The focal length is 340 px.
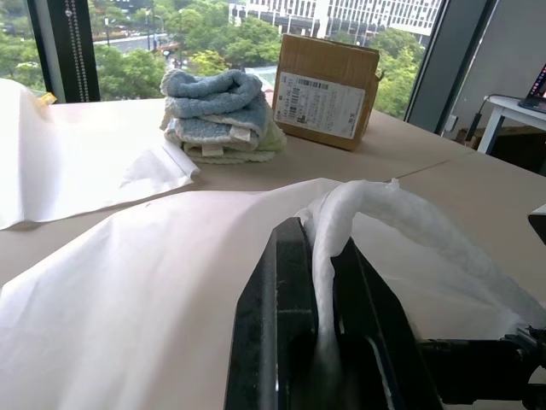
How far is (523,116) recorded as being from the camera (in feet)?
3.470

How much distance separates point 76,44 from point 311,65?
1.657 feet

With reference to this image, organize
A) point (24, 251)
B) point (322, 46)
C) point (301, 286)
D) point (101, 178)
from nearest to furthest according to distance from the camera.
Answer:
point (301, 286) → point (24, 251) → point (101, 178) → point (322, 46)

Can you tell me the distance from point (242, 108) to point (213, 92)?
0.036 meters

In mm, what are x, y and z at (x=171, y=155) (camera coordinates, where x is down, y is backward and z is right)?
(-52, -350, -103)

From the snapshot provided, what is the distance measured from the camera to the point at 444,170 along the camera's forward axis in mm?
475

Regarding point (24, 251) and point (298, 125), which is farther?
point (298, 125)

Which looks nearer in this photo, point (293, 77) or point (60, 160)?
point (60, 160)

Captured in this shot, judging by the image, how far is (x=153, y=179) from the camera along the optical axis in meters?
0.320

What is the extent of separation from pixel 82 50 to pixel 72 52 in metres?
0.019

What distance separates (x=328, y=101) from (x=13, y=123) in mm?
351

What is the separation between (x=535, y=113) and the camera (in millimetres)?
1004

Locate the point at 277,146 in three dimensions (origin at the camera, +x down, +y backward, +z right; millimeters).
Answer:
(-75, -425, 8)

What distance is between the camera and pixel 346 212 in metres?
0.076

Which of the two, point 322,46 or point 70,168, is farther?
point 322,46

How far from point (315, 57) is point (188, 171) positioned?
0.760 feet

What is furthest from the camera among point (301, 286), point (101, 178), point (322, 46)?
point (322, 46)

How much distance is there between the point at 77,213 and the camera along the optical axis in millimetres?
265

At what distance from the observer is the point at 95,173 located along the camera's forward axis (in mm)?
310

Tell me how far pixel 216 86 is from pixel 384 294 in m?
0.344

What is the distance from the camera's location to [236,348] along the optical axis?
59 mm

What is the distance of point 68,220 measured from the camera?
0.843 ft

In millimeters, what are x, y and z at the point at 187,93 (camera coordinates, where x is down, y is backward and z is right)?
(-122, -365, -91)
